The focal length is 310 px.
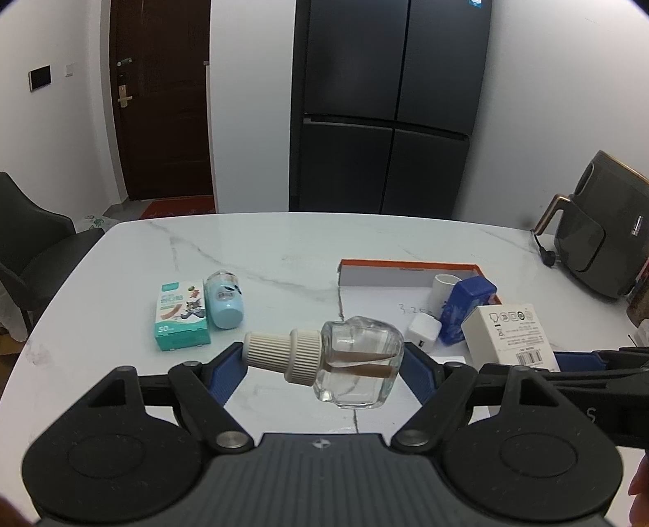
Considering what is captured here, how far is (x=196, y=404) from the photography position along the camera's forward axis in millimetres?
70

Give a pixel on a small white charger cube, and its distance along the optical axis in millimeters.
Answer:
(424, 337), 360 millimeters

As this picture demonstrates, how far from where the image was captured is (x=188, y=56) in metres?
1.600

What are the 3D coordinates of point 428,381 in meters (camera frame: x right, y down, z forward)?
(0.039, 0.043, 0.103)

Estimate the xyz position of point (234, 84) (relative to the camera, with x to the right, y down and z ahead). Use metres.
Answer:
(-0.363, -0.733, 1.062)

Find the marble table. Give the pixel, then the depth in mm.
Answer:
(284, 253), 530 mm

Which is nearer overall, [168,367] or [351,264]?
[168,367]

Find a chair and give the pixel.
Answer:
(33, 240)

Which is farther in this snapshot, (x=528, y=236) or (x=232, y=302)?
(x=528, y=236)

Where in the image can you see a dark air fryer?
(600,244)

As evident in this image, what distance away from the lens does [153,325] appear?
374mm

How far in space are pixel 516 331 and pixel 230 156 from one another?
1.312m

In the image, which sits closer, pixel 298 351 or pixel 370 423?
pixel 298 351

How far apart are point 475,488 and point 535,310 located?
54.5cm

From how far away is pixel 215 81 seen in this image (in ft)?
3.410

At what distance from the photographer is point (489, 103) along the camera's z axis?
115.3cm

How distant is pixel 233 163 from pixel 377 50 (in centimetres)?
79.8

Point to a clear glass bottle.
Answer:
[358,359]

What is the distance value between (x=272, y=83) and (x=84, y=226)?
4.573 feet

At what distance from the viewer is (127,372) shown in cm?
8.1

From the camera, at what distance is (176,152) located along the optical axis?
202.0cm

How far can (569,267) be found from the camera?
21.42 inches

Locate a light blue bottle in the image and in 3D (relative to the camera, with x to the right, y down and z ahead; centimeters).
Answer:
(224, 300), at (-12.4, 4.5, 36.8)
